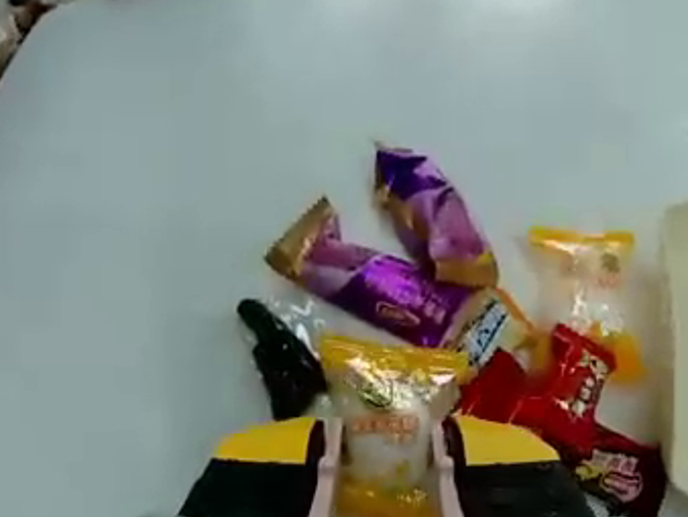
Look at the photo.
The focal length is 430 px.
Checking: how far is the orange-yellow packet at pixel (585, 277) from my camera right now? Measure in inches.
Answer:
roughly 6.3 in
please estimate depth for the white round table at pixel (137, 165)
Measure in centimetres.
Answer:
roughly 23.1 cm
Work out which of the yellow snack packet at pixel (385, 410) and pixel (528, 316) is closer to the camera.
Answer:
the yellow snack packet at pixel (385, 410)
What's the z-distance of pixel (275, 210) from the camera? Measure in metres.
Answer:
roughly 0.205 m
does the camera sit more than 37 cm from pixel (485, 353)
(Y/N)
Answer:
N
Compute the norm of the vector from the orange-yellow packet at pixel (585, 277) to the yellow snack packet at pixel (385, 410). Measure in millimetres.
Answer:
roughly 99 mm
